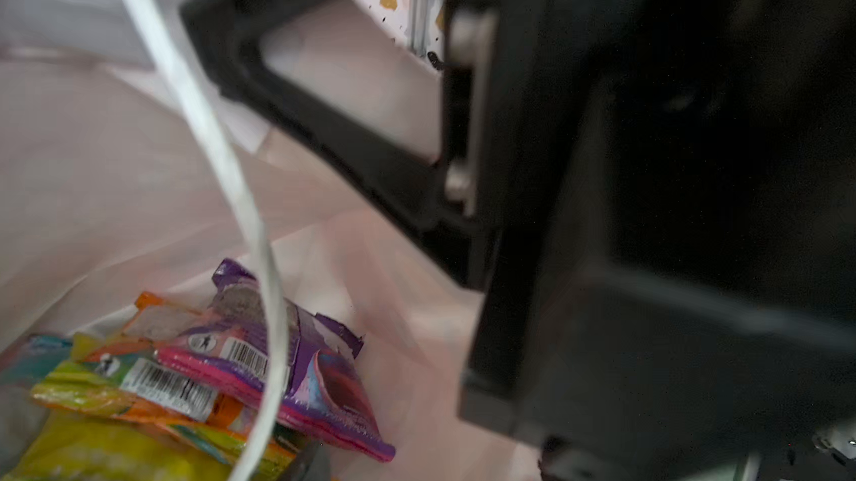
Would pushing the yellow packet near column 97, row 471 toward the gripper mean moving it rightward in the camera's view?
A) no B) yes
B

With columns numbered from the right edge, is the column shift that would bring the yellow packet near column 97, row 471 to the centre negative or positive?
A) negative B) positive
A

Suppose a cable pulls the purple packet near column 327, row 377 and the yellow packet near column 97, row 471 toward the lens at the same speed. Does the purple packet near column 327, row 377 arrive first?
A) yes B) no
B

To stretch a string straight from the camera to one object, which needs the shorter string, the purple packet near column 327, row 377 or the yellow packet near column 97, row 471?
A) the yellow packet B) the purple packet
A

